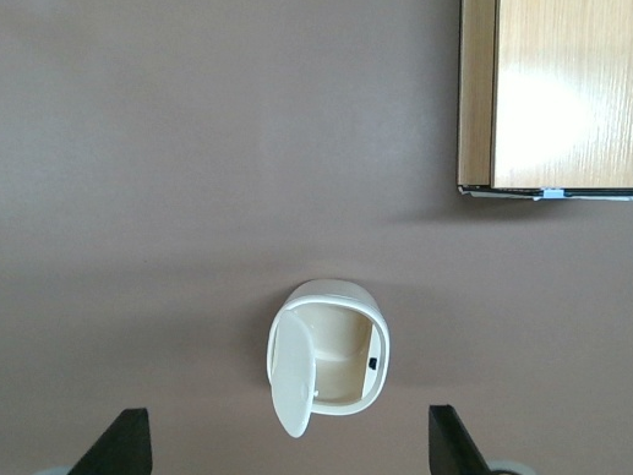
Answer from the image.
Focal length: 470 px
Query: Say whether the wooden box at (569, 70) is located less than 200mm from the camera that shot this. Write 1 for yes and 0 for no.
Result: 0
Query: Need depth of the surface at (261, 192) from the camera. No need to be exact.
Result: About 637mm from the camera.
Query: For this image, determine the depth of the trash can at (332, 356). No need to be exact.
Result: The depth is 647mm.
